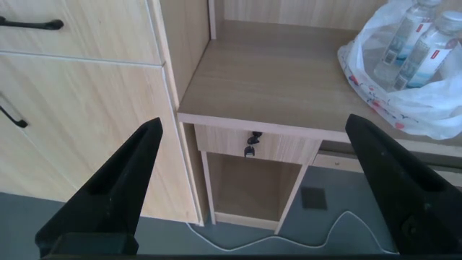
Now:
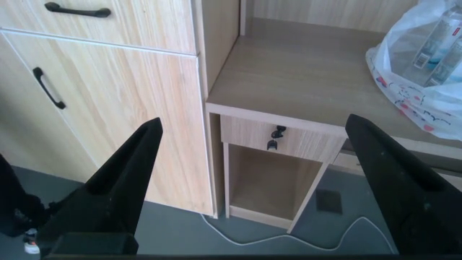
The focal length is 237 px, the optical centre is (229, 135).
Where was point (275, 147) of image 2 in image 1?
[252, 153]
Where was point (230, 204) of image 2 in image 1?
[215, 210]
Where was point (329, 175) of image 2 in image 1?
[312, 173]
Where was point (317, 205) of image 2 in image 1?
[303, 203]
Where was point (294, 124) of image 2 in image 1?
[270, 129]
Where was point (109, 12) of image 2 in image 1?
[61, 24]
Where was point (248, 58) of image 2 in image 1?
[220, 62]
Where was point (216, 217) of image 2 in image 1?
[202, 225]
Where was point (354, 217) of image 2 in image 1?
[339, 211]
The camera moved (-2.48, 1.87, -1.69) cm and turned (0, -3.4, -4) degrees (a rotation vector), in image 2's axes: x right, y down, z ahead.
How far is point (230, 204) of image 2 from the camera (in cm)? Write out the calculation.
Same point in image 1: (215, 210)
Lens distortion: small
Without the rotation = (215, 210) rotated by (0, 3.4, 4) degrees = (224, 209)
Disparity in x = 224 - 230 = -6 px, too small to triangulate
Depth by eye ≈ 97.3 cm
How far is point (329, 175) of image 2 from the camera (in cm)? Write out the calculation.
Same point in image 1: (312, 173)
Lens distortion: small
Without the rotation = (312, 173) rotated by (0, 3.4, 4) degrees = (325, 180)
Disparity in y = 180 - 175 = 5 px, too small to triangulate
Depth by eye ≈ 118.6 cm
